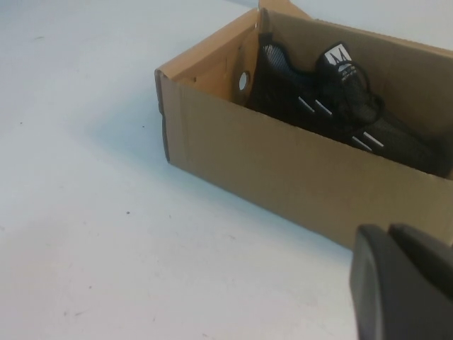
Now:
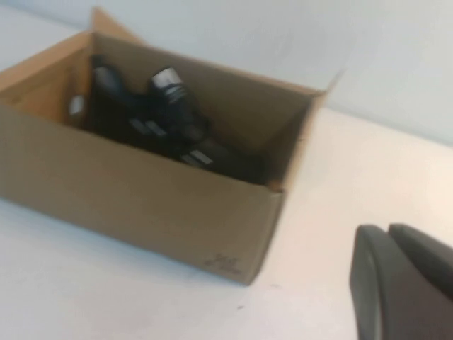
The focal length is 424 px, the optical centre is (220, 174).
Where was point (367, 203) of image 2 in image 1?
out of view
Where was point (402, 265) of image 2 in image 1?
on the gripper
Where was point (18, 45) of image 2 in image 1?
[188, 22]
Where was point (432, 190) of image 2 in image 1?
out of view
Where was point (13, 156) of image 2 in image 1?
[193, 135]
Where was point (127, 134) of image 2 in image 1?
[291, 113]
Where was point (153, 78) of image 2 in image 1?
[324, 55]
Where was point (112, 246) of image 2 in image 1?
[275, 224]
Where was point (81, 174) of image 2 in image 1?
[253, 155]
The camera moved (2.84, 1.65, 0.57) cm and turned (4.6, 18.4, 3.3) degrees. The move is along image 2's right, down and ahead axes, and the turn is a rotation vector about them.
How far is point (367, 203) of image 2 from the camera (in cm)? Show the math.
Match in image 1: out of view, so can't triangulate
Depth ≈ 56.0 cm
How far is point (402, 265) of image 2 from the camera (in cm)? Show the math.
Match in image 1: it moves with the camera, so can't triangulate
Depth ≈ 7.2 cm
